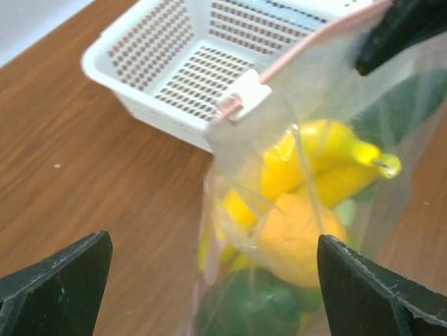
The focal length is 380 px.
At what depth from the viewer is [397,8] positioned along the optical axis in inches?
6.53

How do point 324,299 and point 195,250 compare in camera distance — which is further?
point 195,250

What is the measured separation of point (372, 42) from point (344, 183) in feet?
0.257

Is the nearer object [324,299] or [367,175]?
[324,299]

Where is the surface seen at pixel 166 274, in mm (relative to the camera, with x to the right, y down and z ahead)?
(-63, 116, 415)

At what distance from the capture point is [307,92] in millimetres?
164

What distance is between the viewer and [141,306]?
0.395 metres

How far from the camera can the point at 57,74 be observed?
0.586m

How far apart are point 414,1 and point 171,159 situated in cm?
37.4

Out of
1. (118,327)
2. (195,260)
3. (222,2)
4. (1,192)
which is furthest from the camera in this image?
(222,2)

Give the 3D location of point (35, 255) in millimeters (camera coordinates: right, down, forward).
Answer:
(-209, 98, 425)

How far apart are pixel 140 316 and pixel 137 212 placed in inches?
4.79

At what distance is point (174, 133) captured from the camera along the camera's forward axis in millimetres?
495

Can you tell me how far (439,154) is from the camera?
509 millimetres

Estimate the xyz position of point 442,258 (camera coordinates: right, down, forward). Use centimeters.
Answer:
(25.2, 10.3, 42.7)

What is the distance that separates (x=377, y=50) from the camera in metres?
0.175

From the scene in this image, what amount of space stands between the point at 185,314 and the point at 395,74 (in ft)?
0.987

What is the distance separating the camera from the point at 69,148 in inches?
20.00

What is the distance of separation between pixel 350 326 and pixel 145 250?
1.142 feet

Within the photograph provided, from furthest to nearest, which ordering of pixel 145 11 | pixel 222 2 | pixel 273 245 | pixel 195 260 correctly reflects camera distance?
pixel 222 2
pixel 145 11
pixel 195 260
pixel 273 245

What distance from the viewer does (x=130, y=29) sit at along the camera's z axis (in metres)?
0.499

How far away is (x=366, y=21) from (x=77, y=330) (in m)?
0.164

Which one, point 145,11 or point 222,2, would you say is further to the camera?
point 222,2
